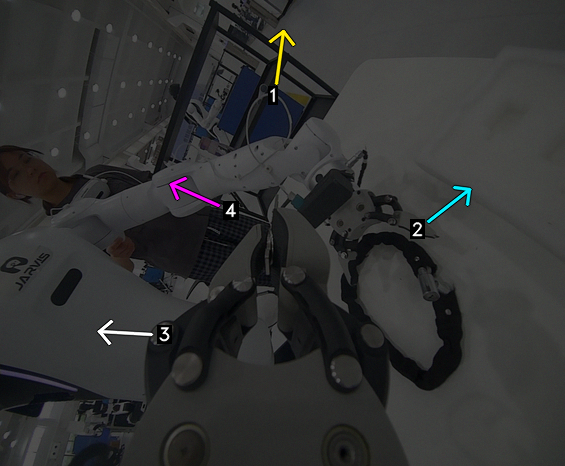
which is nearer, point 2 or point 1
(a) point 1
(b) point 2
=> b
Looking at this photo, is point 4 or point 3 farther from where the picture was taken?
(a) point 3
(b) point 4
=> b
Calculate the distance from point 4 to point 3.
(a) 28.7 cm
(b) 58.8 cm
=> a
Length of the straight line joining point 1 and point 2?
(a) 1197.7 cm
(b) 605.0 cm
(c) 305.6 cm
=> b
